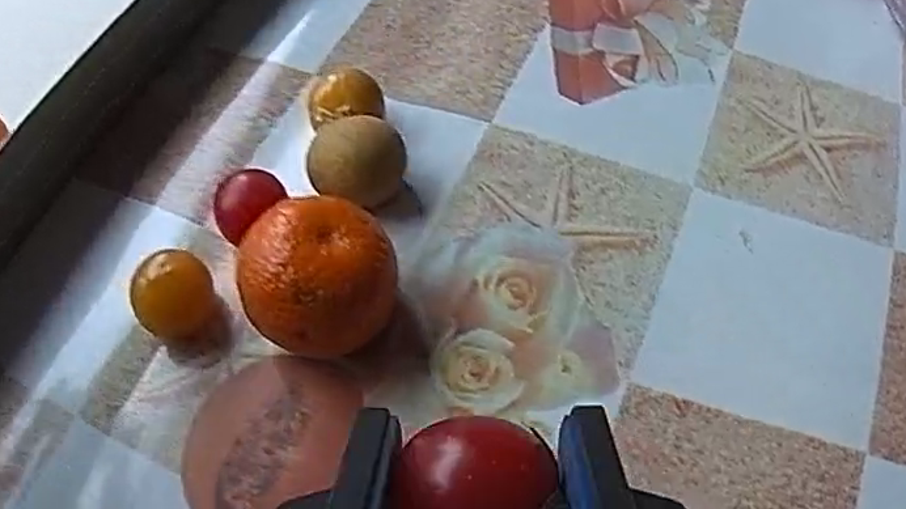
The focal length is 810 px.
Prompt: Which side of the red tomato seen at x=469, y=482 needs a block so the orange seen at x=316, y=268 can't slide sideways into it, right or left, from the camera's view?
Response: left

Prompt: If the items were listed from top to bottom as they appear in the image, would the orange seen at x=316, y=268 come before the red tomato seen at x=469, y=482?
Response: yes

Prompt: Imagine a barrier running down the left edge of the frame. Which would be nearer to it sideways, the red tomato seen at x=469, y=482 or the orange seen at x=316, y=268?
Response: the orange

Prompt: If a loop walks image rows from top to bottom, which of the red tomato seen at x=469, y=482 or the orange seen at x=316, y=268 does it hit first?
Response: the orange

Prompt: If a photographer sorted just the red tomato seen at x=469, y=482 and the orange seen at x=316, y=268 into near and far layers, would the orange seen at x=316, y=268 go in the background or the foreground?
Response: the background

